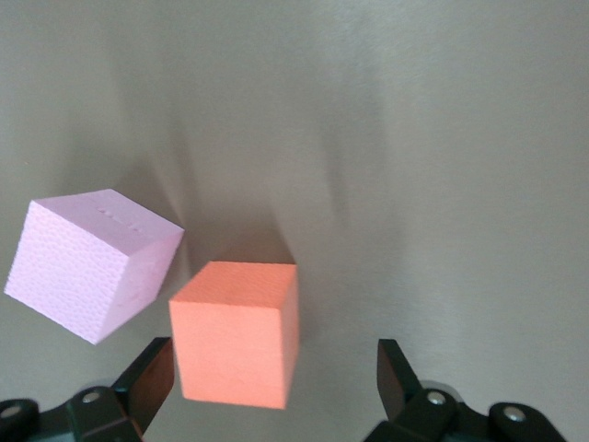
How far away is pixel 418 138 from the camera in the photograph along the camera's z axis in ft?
0.681

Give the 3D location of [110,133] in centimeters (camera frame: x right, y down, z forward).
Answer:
(-12.3, -6.0, 23.3)

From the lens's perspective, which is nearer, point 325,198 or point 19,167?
point 325,198

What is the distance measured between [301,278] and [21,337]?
0.776 feet

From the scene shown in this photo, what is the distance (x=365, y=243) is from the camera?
0.227 metres

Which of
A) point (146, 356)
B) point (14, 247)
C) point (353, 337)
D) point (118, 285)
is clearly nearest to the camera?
point (146, 356)

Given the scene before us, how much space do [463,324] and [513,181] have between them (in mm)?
95

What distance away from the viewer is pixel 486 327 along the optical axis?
0.229 metres

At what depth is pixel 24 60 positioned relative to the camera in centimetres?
23.0

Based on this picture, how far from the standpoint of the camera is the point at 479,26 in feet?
0.622

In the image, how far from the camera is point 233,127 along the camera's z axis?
22.1 cm

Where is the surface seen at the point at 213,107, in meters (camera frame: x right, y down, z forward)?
(-0.052, -0.073, 0.220)

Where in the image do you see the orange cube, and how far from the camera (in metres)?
(236, 344), 0.187 metres

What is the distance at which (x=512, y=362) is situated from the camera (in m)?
0.232

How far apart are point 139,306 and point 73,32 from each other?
178 millimetres

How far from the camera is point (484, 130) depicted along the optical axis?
201 millimetres

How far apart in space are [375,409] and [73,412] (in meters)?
0.213

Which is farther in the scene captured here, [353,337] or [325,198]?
[353,337]
